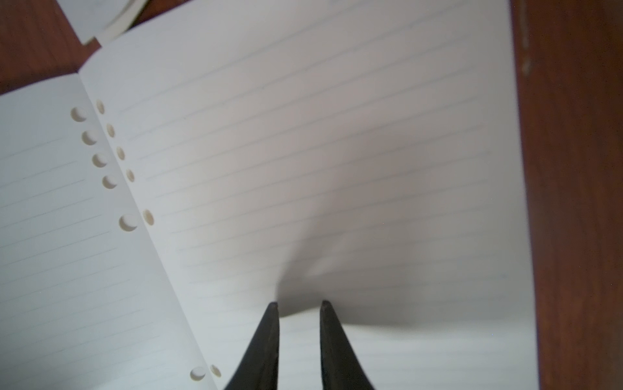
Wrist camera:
Q1. In top-left-origin pixel coordinates, would checking whether the y of the notebook near <280, 150> is below the y of the page near <94, 325> numerically return true?
A1. Yes.

Q2. Would an arrow drawn from the gripper pointing toward the page near <94, 325> aim to the left or right?
A2. Left.

Q3. If the notebook near <280, 150> and the page near <94, 325> swapped places, would the notebook near <280, 150> end up farther from the camera than it is now?
A3. Yes.

Q4. If the picture were mirrored top-to-bottom, would the page near <94, 325> then sit nearer the top edge than the notebook near <280, 150>?
A4. Yes.

Q5. Starting above the notebook near <280, 150>, does the gripper need to move left in the image to reach the page near <94, 325>?
A5. Yes.

